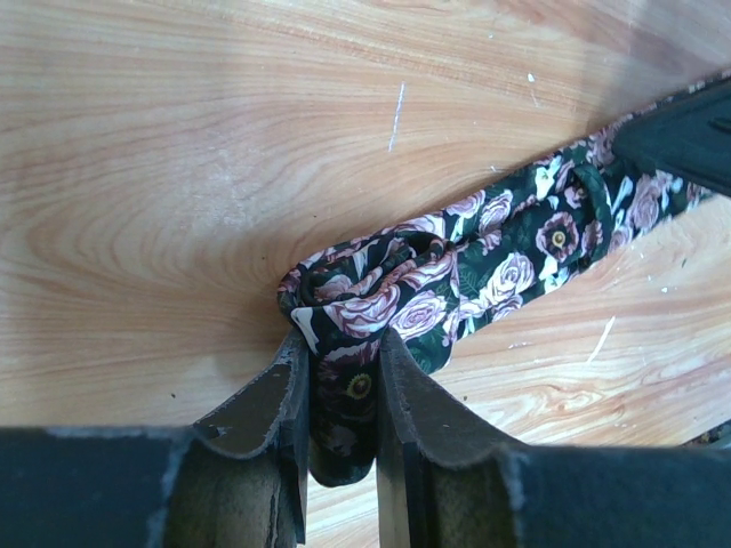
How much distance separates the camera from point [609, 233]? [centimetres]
about 23.9 centimetres
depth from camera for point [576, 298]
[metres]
about 0.262 metres
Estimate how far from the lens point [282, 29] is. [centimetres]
about 13.9 centimetres
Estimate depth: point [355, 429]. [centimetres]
about 12.9 centimetres
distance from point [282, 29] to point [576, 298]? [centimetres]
about 19.9 centimetres
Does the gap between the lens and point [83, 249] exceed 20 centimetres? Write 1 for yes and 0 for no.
0
